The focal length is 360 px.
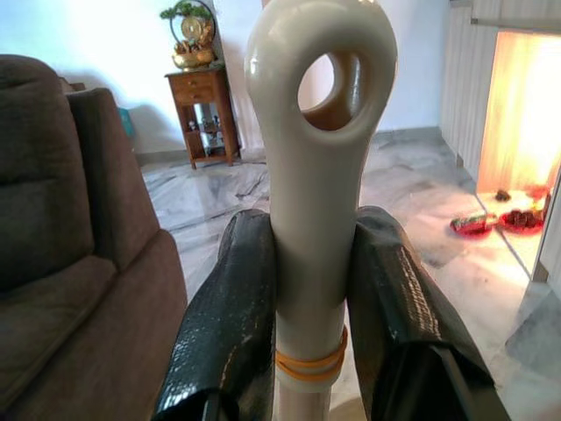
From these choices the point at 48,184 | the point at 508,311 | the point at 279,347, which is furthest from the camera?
the point at 508,311

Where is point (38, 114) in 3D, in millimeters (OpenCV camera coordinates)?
(-476, -182, 694)

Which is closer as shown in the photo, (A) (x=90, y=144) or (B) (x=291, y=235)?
(B) (x=291, y=235)

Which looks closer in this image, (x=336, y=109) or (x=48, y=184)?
(x=336, y=109)

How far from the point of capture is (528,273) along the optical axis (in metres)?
1.175

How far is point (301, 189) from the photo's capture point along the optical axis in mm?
73

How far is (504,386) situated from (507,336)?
0.565 ft

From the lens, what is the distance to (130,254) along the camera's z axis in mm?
770

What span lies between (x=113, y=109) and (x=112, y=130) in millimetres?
50

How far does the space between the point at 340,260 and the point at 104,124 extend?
789 millimetres

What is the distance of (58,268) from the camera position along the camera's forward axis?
2.392 ft

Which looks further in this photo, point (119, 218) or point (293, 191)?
point (119, 218)

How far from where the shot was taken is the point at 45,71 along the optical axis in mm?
697

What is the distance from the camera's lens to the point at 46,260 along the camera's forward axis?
73.0cm

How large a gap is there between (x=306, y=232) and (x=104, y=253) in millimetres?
768

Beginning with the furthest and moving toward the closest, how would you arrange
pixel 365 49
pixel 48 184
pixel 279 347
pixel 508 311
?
pixel 508 311, pixel 48 184, pixel 279 347, pixel 365 49

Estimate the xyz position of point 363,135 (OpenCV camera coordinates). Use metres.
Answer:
(0.016, -0.014, 0.069)

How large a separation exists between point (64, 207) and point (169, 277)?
0.931ft

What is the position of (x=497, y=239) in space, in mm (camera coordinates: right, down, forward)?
(816, 117, 1350)

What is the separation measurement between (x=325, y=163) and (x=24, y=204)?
2.745 feet

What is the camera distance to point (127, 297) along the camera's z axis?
744 mm

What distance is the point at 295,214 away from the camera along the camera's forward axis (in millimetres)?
76

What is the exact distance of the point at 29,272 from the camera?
728 millimetres
